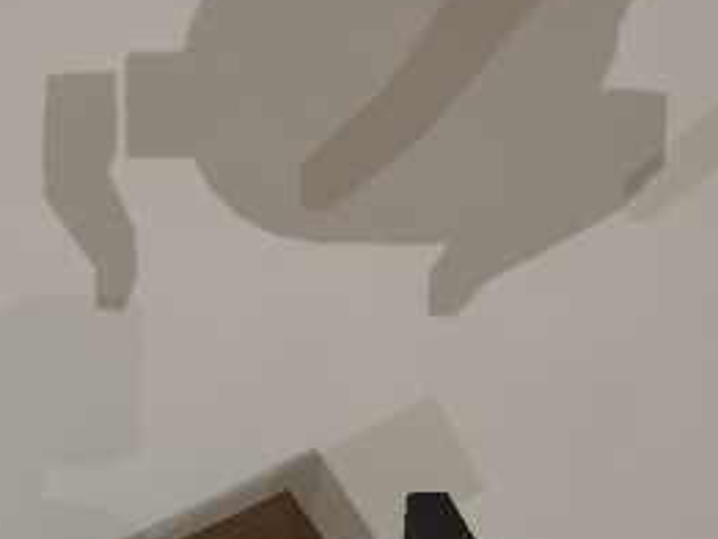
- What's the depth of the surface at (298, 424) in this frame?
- I'd say 170 millimeters.
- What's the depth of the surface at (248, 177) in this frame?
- I'd say 156 millimeters.
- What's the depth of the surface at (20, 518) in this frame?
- I'd say 171 millimeters.
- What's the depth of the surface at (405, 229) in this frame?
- I'd say 161 millimeters.
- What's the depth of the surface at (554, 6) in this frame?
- I'd say 152 millimeters.
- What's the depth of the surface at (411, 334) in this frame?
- I'd say 166 millimeters.
